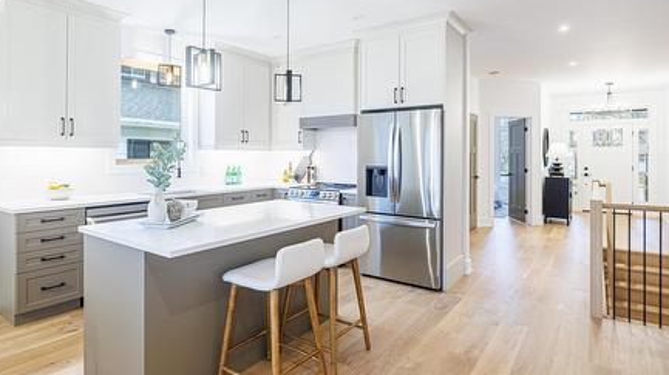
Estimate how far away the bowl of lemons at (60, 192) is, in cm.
352.8
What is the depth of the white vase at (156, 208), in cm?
222.9
